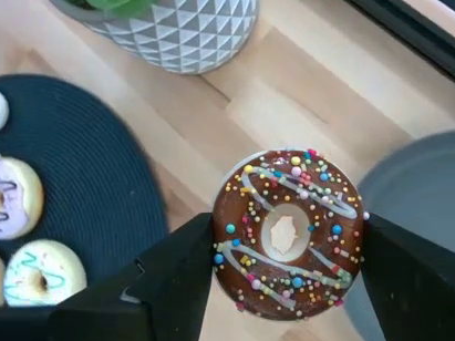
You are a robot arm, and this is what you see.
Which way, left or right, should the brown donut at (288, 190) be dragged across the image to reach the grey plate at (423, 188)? Right.
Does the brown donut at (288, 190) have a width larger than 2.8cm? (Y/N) Y.
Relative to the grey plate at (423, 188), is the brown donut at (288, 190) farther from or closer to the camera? Closer.
